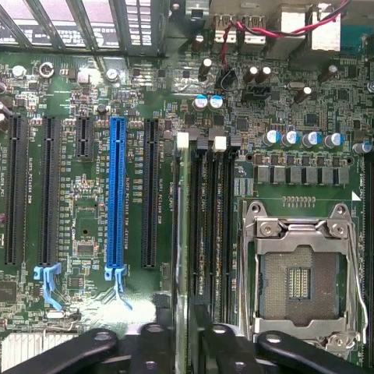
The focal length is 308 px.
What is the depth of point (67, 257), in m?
0.191
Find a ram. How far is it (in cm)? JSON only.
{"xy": [183, 234], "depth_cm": 18.9}
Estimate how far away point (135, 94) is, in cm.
19.6
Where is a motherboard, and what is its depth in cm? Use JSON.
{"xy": [89, 234], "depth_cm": 19.2}
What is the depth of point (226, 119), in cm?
19.8
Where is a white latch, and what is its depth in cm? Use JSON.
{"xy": [183, 140], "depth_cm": 17.8}
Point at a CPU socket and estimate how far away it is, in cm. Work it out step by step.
Pixel: (302, 273)
Opposite edges: (239, 276), (359, 281)
Size in pixels = √((359 - 239)² + (281 - 276)²) = 120 px
Actual size ≈ 7.6 cm
Distance from the camera = focal length · actual size / size in pixels = 308 · 7.6 / 120 = 19.5 cm
